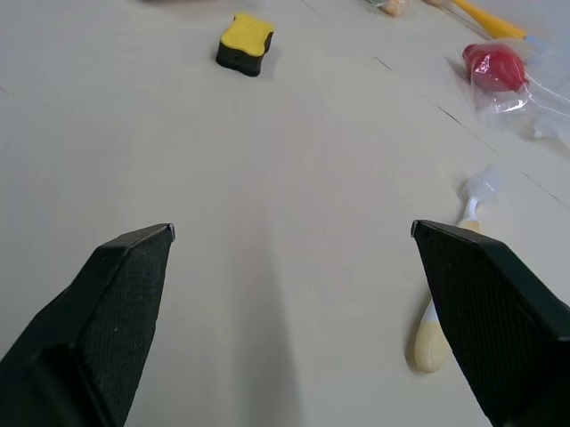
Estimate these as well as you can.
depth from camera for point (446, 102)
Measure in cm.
36.7cm
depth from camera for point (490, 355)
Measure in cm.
6.7cm
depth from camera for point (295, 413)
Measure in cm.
12.7cm
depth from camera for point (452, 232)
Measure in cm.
8.3cm
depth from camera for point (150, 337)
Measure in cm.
8.4cm
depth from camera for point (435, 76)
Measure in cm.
40.5cm
